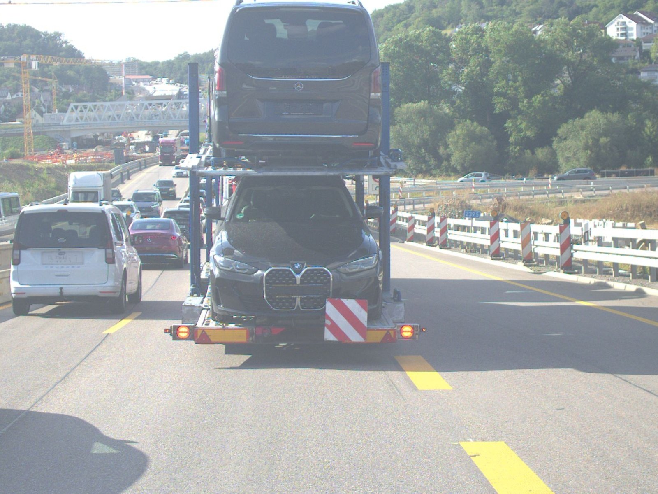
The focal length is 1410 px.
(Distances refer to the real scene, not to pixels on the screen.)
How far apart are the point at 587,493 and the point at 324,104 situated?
7.52 metres

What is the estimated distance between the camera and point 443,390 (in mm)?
12612

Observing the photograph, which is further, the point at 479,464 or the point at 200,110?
the point at 200,110

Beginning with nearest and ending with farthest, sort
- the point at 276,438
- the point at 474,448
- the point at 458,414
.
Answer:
the point at 474,448, the point at 276,438, the point at 458,414

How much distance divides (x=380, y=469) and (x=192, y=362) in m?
6.81

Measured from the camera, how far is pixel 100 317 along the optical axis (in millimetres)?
22214

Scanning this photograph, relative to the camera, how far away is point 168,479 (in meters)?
8.38

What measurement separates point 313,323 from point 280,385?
8.95ft

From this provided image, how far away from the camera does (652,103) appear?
79.1 feet

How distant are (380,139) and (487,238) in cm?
3242

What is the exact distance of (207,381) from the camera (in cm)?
1382

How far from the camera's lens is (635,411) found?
11.1 meters

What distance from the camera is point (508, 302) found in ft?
79.7

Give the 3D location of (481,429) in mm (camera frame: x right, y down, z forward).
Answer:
(1115, 1321, 10319)

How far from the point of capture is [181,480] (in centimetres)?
838

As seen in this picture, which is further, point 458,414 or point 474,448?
point 458,414

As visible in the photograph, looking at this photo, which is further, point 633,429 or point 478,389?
point 478,389

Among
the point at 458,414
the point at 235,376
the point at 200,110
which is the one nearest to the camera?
the point at 458,414

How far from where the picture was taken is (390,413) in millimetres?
11191

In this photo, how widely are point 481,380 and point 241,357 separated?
10.1 ft

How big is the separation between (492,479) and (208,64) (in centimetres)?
1034

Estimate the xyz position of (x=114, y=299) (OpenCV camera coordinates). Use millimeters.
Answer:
(-3405, 820, 22346)

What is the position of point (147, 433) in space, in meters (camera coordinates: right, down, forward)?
(-1.34, 1.37, 10.37)
